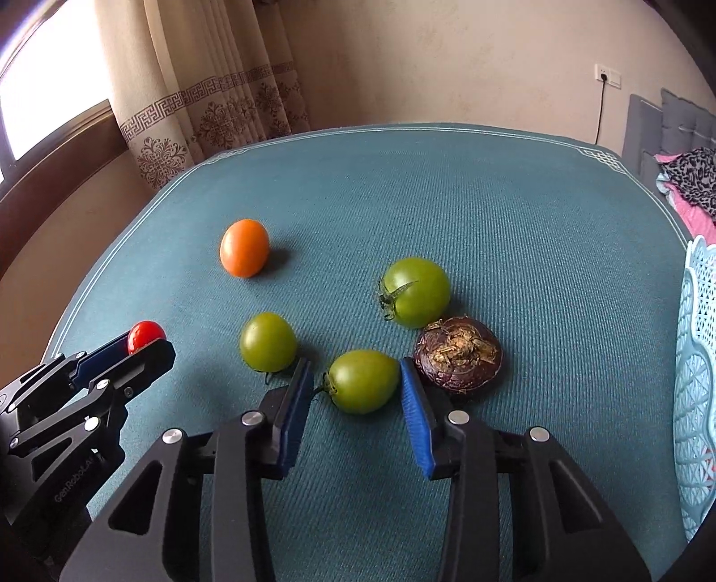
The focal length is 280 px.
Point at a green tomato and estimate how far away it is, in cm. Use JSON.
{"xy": [267, 340], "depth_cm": 12.3}
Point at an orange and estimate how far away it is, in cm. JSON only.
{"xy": [245, 247], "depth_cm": 17.1}
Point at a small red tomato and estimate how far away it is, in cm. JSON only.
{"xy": [145, 332], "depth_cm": 11.7}
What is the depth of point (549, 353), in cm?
11.5
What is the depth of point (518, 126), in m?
0.958
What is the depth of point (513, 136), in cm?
30.0
